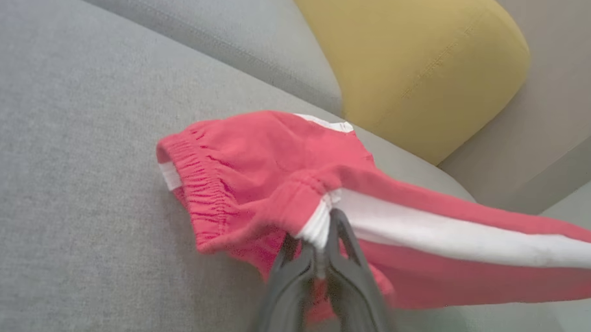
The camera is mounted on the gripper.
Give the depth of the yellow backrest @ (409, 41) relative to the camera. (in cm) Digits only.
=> 68.7
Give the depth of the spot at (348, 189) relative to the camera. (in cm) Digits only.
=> 11.0
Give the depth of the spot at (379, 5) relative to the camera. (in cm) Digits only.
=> 81.0
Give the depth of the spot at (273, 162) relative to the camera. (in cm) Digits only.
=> 20.8
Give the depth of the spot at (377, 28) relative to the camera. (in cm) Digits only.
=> 78.5
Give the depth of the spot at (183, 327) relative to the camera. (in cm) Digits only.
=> 16.6
